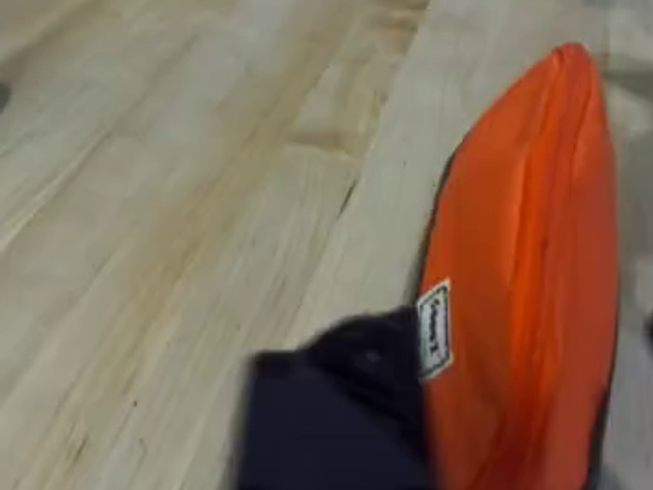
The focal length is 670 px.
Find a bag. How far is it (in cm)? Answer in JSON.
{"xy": [529, 287], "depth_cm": 19.9}
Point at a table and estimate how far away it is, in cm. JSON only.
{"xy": [130, 269], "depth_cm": 30.5}
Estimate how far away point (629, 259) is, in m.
0.344
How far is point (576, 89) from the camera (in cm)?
26.1
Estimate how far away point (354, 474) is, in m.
0.108
